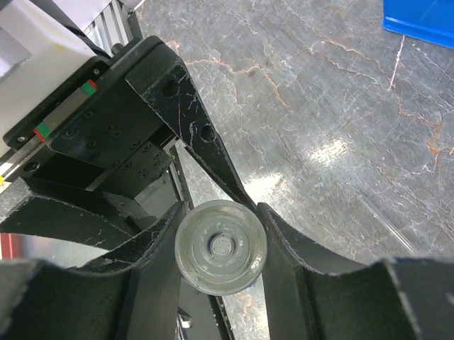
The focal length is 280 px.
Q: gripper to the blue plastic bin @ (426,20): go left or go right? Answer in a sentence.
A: The side of the gripper that the blue plastic bin @ (426,20) is on is the right.
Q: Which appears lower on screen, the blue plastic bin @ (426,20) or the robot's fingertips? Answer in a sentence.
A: In the photo, the robot's fingertips appear lower than the blue plastic bin @ (426,20).
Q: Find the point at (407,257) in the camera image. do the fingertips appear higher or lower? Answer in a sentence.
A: In the camera image, the fingertips appear higher than the point at (407,257).
